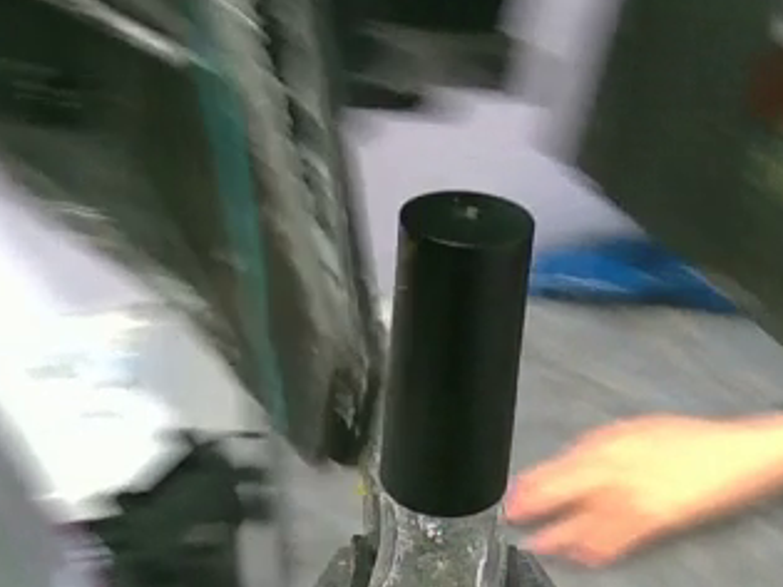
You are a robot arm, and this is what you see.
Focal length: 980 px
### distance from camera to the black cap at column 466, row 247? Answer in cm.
10.3 centimeters.

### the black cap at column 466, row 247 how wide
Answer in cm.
1.5 centimeters.

